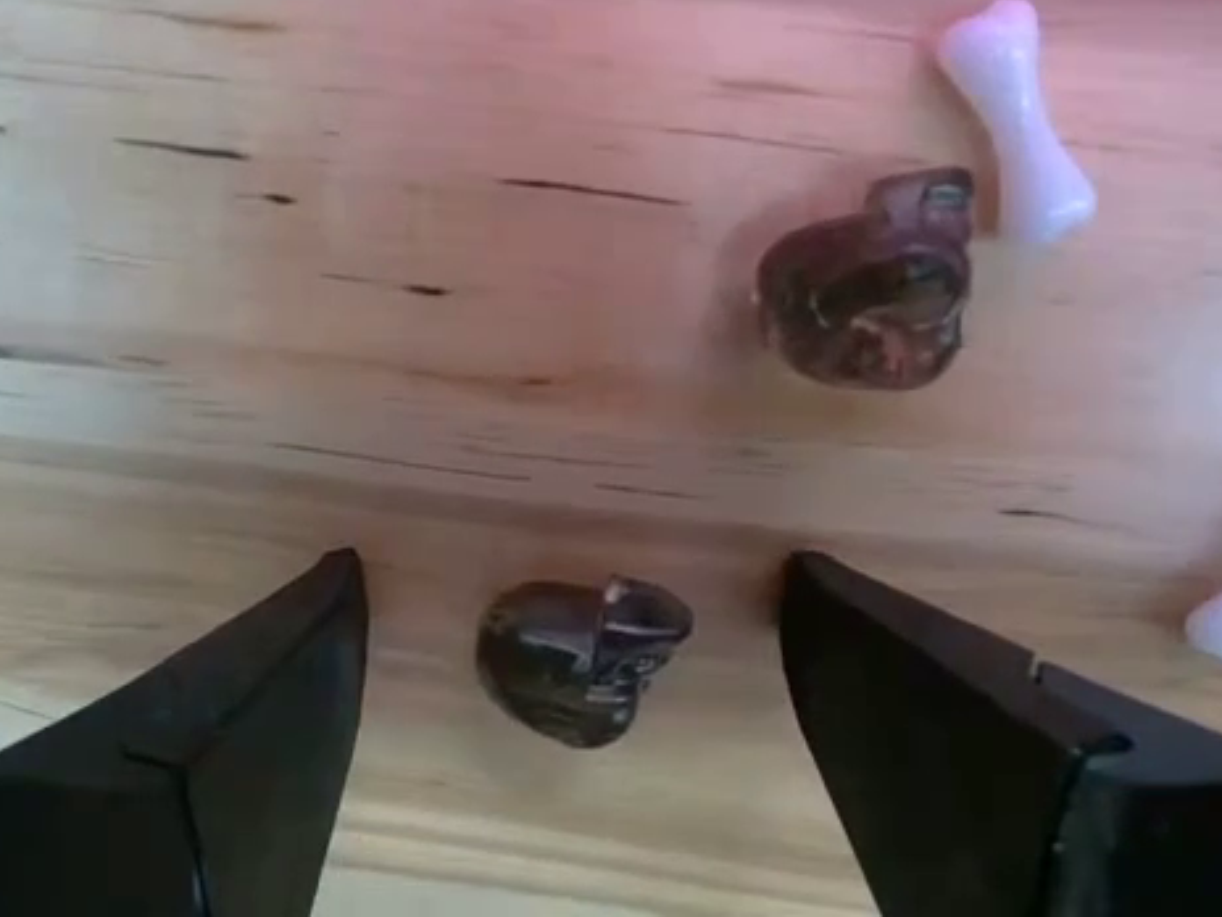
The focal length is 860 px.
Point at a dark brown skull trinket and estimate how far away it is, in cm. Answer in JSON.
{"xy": [580, 660], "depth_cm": 10.1}
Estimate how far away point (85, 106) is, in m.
0.09
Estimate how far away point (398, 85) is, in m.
0.09
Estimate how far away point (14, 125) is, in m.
0.09
